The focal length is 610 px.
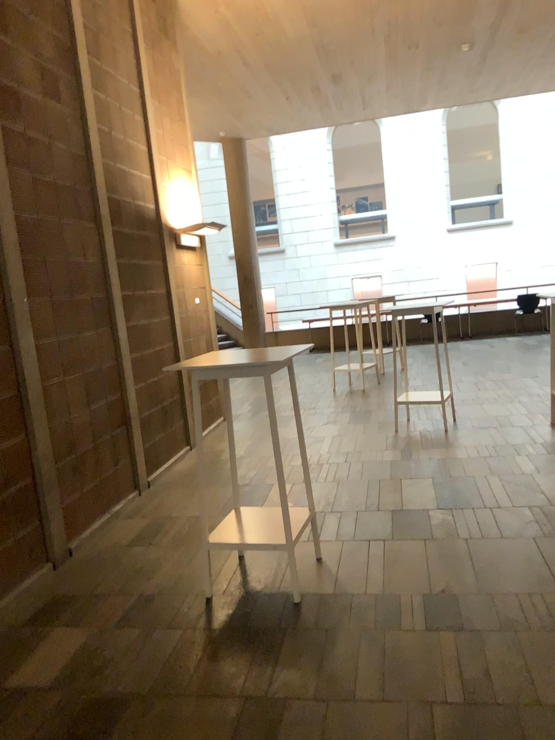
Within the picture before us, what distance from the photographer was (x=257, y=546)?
9.88ft

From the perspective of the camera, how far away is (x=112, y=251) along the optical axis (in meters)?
4.69

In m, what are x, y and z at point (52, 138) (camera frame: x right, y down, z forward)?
(-1.47, -1.49, 3.97)

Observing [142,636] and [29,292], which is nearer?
[142,636]

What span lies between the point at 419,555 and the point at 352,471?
1.52 metres

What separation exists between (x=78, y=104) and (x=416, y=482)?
3655 millimetres

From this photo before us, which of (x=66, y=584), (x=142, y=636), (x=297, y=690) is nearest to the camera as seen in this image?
(x=297, y=690)

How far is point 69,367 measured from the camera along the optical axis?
3.92m

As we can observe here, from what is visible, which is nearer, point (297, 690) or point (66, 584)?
point (297, 690)

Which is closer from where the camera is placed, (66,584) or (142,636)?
(142,636)

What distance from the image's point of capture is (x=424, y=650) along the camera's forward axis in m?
2.44

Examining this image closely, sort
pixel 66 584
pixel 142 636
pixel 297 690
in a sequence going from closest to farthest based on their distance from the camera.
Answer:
1. pixel 297 690
2. pixel 142 636
3. pixel 66 584

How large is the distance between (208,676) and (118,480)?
2293 mm

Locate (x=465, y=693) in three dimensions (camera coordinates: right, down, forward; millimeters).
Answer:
(665, 1161, 2176)

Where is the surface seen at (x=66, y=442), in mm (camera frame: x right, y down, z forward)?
(-1325, 465, 3814)

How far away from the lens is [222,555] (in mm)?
3162

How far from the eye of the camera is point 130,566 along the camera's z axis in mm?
3488

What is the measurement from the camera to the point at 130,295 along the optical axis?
497 centimetres

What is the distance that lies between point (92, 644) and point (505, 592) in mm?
1893

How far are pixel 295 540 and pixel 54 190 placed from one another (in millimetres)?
2681

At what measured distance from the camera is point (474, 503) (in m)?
3.89

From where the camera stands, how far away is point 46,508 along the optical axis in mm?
3529

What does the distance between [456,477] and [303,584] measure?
1.79 m
